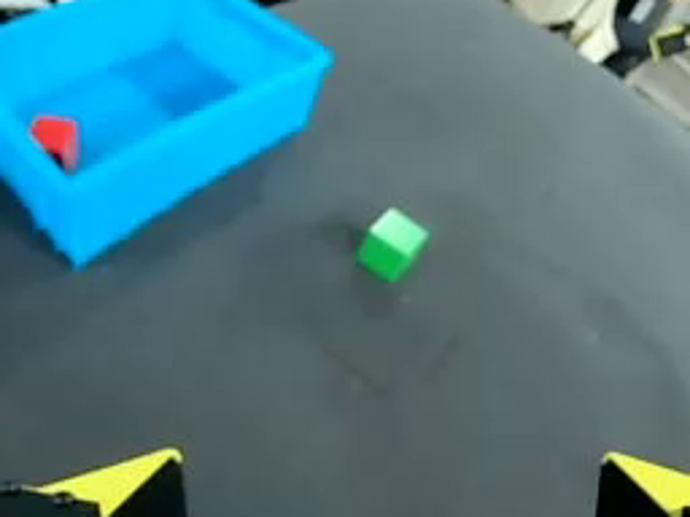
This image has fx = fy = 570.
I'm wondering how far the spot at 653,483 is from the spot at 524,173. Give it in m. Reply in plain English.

About 0.45 m apart.

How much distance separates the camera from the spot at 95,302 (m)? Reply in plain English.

It's 0.30 m away.

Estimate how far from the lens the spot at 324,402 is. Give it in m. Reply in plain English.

About 0.30 m.

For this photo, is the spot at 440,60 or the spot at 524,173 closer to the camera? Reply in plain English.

It looks like the spot at 524,173 is nearer.

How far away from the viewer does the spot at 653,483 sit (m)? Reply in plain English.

The depth is 0.09 m.

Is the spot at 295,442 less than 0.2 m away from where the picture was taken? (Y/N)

N

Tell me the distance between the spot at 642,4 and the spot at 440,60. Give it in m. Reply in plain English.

Close to 1.95 m.

